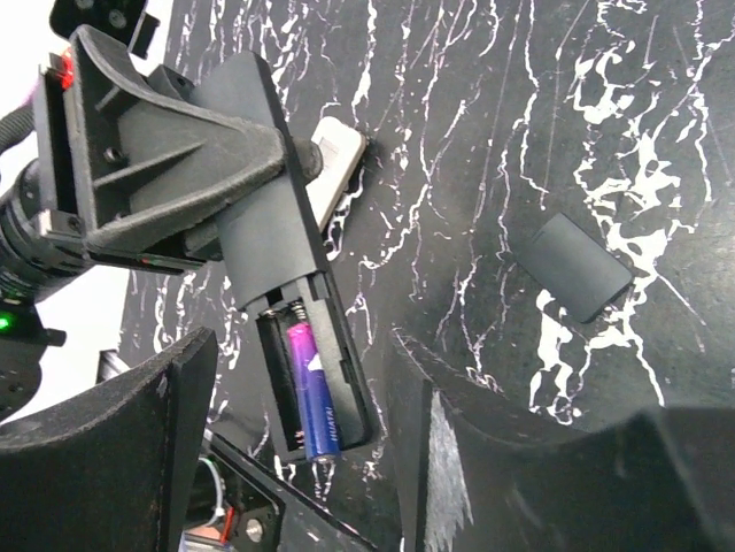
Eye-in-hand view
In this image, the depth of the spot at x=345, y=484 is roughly 38.9 cm.
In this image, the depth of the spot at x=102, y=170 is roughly 18.7 cm.
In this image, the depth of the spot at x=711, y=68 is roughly 26.4 cm.
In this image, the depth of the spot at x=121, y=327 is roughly 67.2 cm.
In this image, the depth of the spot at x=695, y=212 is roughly 26.2 cm.
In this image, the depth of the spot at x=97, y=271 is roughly 65.3 cm.
